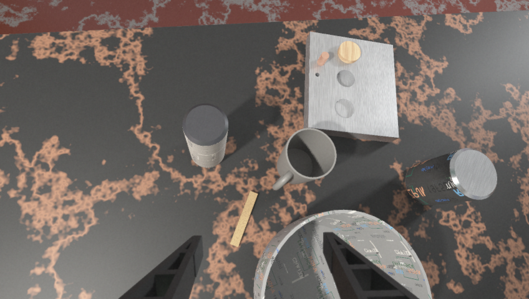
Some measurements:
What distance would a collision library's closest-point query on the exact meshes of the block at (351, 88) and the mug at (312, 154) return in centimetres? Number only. 3.0
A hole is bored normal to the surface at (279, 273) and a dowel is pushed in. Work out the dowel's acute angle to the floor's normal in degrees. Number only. 0
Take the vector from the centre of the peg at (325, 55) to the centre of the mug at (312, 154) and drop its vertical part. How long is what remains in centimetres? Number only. 18.6
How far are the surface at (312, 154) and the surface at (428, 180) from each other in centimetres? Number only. 17.9
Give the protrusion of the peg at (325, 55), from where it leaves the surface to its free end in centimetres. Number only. 2.3
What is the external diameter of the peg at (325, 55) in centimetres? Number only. 1.4
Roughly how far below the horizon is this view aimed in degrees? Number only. 72
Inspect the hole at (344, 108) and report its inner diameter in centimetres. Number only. 3.5
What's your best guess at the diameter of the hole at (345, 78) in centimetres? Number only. 3.3
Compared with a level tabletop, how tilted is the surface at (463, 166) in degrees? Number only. 0
